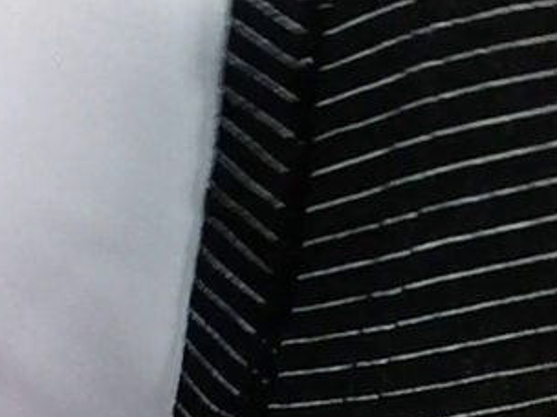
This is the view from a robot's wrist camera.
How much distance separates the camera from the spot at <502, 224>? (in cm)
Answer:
8.8 cm
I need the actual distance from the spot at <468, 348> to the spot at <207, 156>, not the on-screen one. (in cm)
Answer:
5.2 cm
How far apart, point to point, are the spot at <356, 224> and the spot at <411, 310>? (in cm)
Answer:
1.6 cm
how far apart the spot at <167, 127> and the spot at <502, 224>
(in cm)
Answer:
5.7 cm
